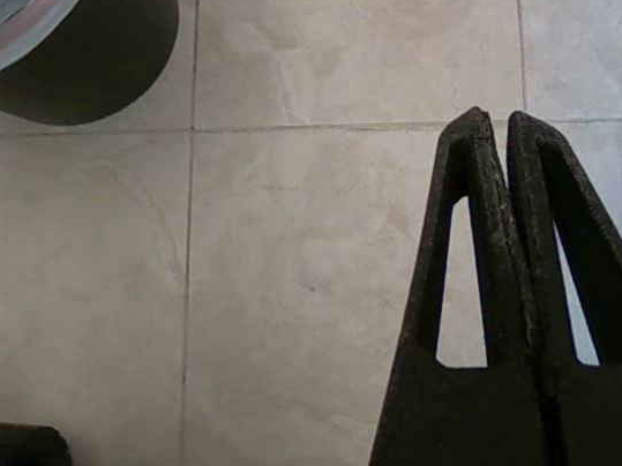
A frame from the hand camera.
Say the depth of the point at (197, 330). No need to be exact. -> 68 centimeters
Say the depth of the point at (77, 195). No need to be exact. -> 71 centimeters
Say the depth of the point at (75, 362). No need to be exact. -> 69 centimeters
Say the depth of the point at (39, 51). No need to be exact. -> 54 centimeters
Say the depth of the point at (173, 234). No need to be exact. -> 69 centimeters
Say the depth of the point at (109, 13). No need to be exact. -> 57 centimeters
